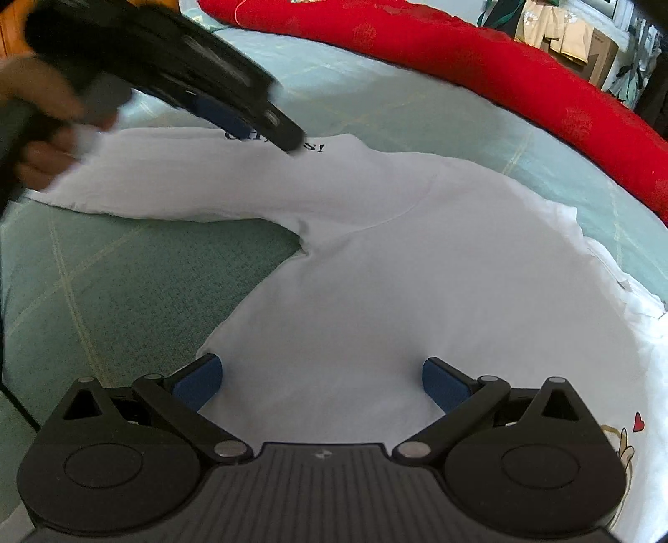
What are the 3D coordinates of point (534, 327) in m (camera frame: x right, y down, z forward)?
(0.131, 0.024, 0.158)

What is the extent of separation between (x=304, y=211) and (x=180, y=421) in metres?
0.159

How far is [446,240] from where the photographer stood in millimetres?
192

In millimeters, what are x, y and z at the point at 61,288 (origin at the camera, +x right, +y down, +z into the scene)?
(-178, 0, 157)

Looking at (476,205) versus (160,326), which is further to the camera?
(476,205)

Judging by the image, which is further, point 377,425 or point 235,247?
point 235,247

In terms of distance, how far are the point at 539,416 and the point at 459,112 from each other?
403mm

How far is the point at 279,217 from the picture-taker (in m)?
0.189

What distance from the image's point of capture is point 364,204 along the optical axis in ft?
0.677

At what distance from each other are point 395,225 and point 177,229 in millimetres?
144

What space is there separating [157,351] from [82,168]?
0.238 m

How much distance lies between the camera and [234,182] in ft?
0.700

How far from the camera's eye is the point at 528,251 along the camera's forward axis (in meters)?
0.194

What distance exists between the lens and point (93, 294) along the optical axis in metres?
0.157

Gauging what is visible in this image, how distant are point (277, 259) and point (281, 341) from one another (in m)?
0.052

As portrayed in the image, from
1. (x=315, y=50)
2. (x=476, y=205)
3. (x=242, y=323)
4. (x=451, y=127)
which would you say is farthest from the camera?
(x=315, y=50)

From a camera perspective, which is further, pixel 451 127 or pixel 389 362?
pixel 451 127

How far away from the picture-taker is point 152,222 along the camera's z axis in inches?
7.47

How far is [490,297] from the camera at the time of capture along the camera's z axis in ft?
0.554

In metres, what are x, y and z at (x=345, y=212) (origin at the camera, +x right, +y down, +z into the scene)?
(0.015, -0.050, 0.200)

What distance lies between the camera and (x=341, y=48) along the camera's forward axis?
47.5cm

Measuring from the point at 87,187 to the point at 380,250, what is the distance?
0.849 ft

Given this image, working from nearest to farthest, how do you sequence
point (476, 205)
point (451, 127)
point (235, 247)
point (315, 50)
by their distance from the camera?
point (235, 247) → point (476, 205) → point (451, 127) → point (315, 50)
